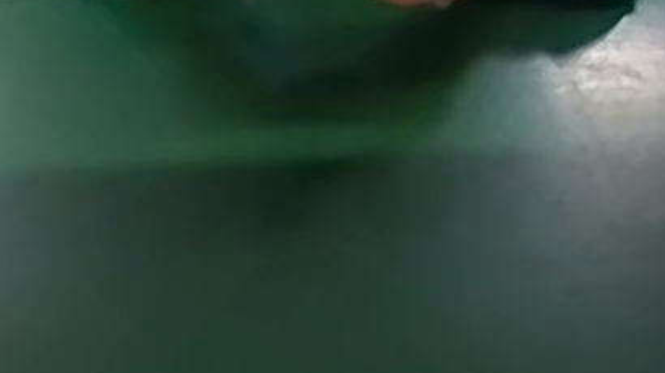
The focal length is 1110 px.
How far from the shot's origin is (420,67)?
2.257 ft

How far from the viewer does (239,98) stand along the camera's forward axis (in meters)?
0.632

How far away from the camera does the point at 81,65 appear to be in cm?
67.9

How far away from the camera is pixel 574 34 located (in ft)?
2.301

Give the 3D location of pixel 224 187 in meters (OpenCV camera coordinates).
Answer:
(-0.057, 0.001, 0.587)

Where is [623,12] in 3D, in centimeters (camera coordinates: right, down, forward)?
(18.3, -11.0, 69.2)

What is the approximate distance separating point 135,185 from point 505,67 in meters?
0.226

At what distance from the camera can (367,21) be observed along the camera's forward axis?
69.3cm

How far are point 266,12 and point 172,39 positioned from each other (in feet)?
0.195

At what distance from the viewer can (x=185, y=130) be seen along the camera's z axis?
2.093ft

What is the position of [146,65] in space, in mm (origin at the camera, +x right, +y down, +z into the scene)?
(-110, -72, 667)

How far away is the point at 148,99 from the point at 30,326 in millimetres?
153

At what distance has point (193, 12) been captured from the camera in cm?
66.8

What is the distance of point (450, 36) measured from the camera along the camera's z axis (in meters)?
0.707

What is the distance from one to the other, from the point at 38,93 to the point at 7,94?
19mm

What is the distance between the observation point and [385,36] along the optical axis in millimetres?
693

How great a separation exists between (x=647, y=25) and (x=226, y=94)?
0.266 metres

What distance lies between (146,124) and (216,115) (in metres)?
0.048
